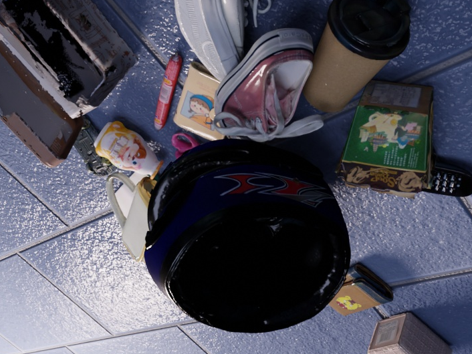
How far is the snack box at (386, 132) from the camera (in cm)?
74.0
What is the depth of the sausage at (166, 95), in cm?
88.5
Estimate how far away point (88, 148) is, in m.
1.00
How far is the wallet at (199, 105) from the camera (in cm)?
87.0
